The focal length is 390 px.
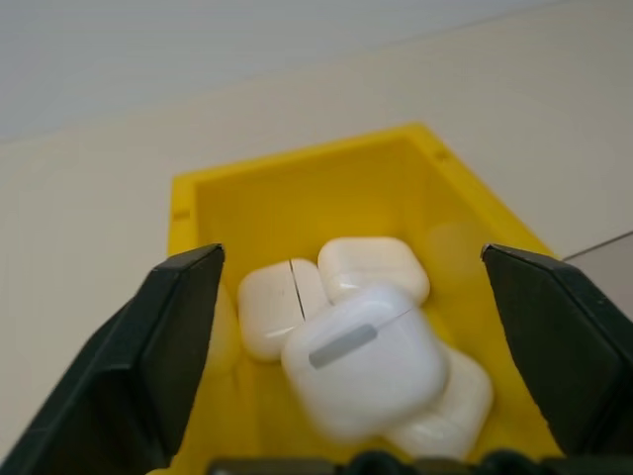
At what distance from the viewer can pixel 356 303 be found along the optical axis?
0.15 m

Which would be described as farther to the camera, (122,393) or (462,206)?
(462,206)

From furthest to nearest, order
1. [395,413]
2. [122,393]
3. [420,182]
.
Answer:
[420,182] → [395,413] → [122,393]

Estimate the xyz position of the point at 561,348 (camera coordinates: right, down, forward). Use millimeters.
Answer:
(45, 20, 71)

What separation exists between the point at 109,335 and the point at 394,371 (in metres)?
0.10

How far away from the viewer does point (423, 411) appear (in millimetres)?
136

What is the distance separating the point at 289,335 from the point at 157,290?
0.332ft

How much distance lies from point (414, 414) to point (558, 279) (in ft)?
0.27

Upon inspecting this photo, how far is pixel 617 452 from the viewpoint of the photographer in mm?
61

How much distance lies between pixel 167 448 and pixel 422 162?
0.15m

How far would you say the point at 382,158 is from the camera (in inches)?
7.63

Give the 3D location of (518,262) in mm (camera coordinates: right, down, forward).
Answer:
(45, 5, 86)

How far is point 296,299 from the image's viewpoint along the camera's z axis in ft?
0.60

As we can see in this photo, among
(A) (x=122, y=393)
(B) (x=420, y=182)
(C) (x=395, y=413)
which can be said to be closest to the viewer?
(A) (x=122, y=393)

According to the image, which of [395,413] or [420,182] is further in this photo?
[420,182]

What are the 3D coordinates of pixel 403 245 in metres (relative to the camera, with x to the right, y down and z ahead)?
(0.045, 0.004, 0.204)

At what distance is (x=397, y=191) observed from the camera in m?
0.21

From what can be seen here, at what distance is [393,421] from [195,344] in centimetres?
8.6

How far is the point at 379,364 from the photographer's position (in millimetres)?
135

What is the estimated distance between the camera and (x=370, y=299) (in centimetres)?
15.0

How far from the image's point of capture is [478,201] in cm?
15.0

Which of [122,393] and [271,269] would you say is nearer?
[122,393]

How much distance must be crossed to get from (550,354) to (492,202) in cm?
8.6
